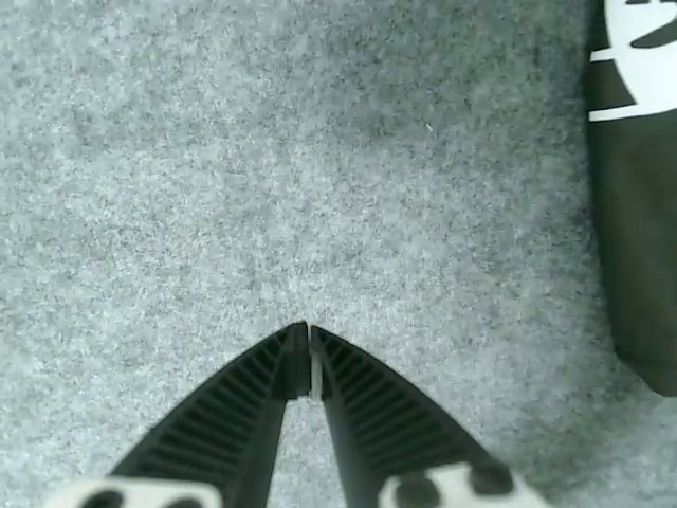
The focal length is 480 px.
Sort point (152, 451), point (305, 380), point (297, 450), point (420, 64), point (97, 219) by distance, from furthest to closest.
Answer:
1. point (297, 450)
2. point (97, 219)
3. point (420, 64)
4. point (305, 380)
5. point (152, 451)

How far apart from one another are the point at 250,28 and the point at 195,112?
3.7cm

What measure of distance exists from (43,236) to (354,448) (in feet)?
0.565

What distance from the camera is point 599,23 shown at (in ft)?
0.549

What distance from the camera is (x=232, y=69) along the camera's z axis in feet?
0.574

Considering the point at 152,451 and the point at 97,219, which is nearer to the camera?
the point at 152,451

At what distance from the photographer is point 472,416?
226 millimetres

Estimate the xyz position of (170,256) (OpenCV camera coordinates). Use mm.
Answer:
(-70, 1, 201)

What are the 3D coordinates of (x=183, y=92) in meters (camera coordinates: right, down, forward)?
(-0.057, -0.061, 0.179)

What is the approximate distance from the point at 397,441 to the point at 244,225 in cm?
12.7

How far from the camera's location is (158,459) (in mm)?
82

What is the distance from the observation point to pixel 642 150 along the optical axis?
0.565ft

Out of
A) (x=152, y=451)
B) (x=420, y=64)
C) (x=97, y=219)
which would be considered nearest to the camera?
(x=152, y=451)

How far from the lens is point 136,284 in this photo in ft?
0.675

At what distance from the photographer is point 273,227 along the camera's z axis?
0.643 feet

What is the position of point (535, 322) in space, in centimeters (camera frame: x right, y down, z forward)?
(8.7, 2.9, 21.0)

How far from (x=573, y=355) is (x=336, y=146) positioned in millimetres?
141

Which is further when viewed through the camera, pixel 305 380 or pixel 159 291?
pixel 159 291

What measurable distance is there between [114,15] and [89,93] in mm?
30

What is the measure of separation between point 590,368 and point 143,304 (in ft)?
0.662

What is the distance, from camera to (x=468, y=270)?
0.202 metres

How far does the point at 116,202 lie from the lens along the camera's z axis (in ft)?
0.634

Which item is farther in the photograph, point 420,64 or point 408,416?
point 420,64
